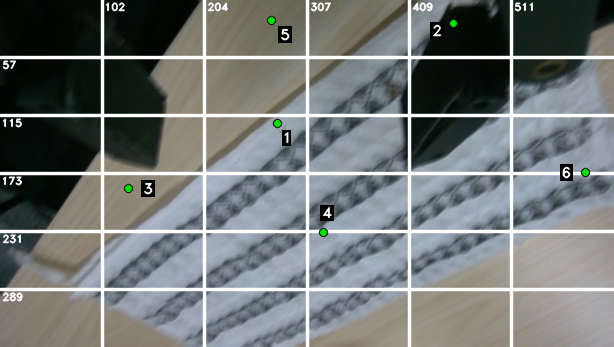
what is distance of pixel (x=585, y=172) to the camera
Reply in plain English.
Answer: 154 millimetres.
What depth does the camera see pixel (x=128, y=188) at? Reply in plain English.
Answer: That's 155 millimetres.
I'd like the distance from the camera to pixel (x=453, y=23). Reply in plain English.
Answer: The depth is 67 millimetres.
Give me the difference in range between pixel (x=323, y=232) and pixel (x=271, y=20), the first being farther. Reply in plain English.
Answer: Pixel (x=323, y=232) sits 49 millimetres further back.
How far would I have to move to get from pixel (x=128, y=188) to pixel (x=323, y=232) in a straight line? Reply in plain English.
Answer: That's roughly 100 millimetres.
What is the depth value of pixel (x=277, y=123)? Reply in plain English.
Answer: I'd estimate 136 millimetres.
